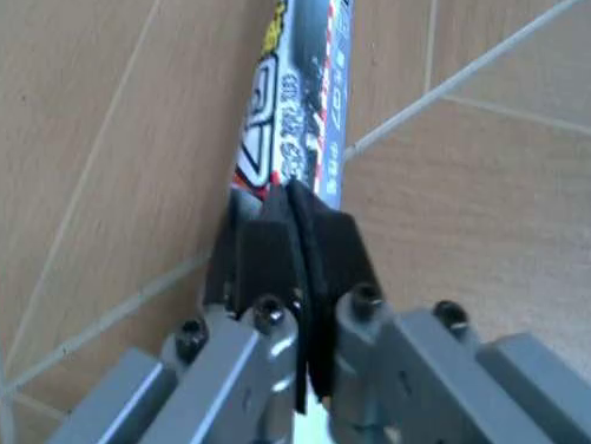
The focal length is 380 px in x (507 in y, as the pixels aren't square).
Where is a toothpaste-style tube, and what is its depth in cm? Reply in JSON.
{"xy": [294, 130], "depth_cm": 14.1}
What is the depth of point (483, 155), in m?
0.164
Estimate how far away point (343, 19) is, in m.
0.161
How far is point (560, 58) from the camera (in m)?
0.179
